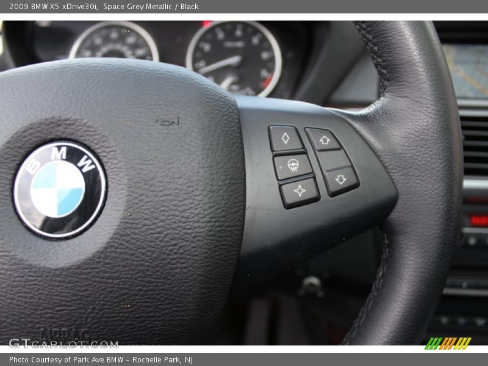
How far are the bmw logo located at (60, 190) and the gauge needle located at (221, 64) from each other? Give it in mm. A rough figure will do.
around 333 mm
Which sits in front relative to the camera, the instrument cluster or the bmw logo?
the bmw logo
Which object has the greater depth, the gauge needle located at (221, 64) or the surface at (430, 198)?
the gauge needle located at (221, 64)
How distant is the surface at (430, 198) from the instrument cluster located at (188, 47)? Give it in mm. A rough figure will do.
around 342 mm
